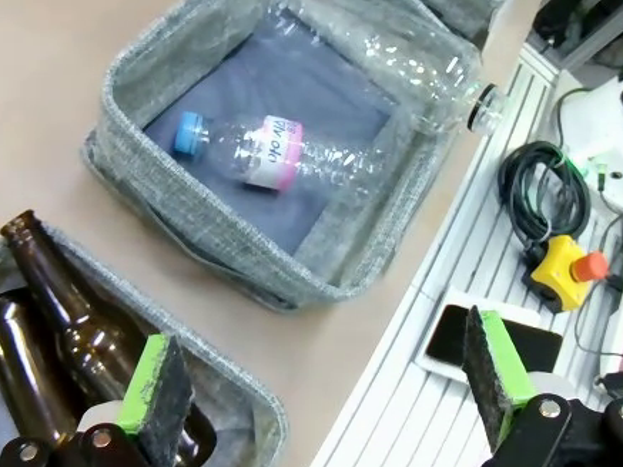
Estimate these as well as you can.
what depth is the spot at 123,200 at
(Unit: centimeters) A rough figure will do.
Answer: 39 cm
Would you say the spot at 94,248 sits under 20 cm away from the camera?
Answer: nope
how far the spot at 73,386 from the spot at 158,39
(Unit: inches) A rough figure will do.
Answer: 9 in
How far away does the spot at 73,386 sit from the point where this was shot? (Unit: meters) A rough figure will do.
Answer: 0.29 m
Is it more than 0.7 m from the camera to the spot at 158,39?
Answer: nope
